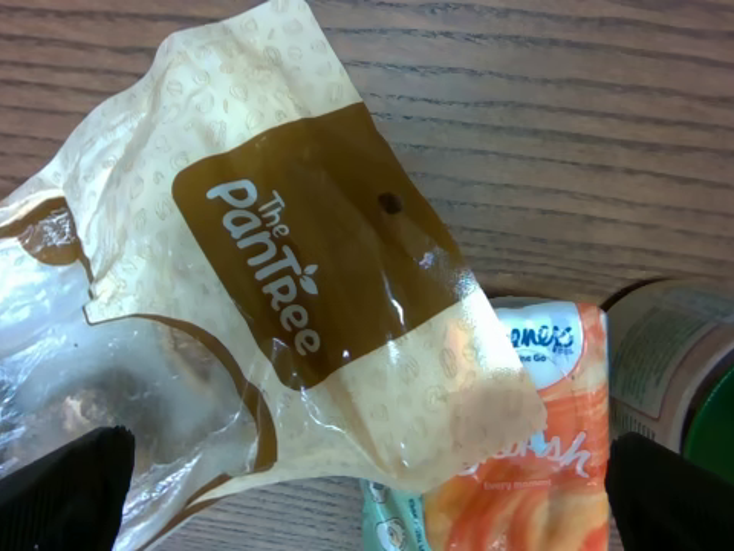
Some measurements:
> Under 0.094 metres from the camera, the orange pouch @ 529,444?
no
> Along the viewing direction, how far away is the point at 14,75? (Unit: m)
0.160 metres
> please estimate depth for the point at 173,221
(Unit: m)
0.138 metres
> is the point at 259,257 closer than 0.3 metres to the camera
yes
